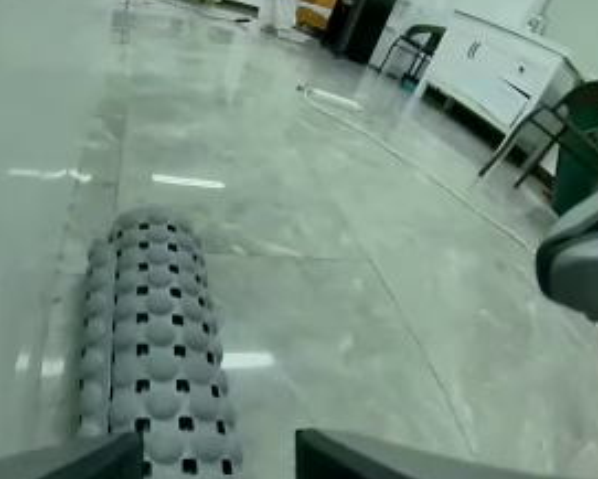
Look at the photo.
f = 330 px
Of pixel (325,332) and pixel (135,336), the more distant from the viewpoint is pixel (325,332).
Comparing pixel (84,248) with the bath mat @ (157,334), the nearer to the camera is the bath mat @ (157,334).
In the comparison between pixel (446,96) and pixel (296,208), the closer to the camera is pixel (296,208).
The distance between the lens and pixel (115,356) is 19.7 cm.
